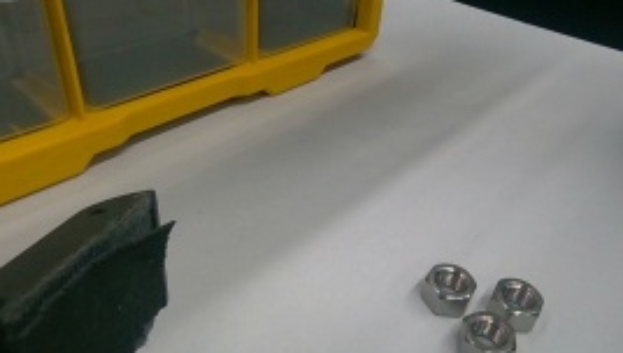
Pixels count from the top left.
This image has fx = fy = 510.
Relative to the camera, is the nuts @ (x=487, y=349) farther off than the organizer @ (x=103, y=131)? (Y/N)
N.

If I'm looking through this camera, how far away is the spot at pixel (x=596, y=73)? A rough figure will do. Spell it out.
Eighteen inches.

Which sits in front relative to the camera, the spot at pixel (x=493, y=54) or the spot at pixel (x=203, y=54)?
The spot at pixel (x=203, y=54).

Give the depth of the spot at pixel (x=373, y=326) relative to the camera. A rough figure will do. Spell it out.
Eight inches.

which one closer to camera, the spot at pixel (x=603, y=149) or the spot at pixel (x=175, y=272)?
The spot at pixel (x=175, y=272).

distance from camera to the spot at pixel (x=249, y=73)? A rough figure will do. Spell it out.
Fourteen inches.

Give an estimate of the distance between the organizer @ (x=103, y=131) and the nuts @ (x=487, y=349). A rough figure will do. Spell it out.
Nine inches.

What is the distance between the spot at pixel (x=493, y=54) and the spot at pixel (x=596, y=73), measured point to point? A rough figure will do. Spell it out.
Four inches.

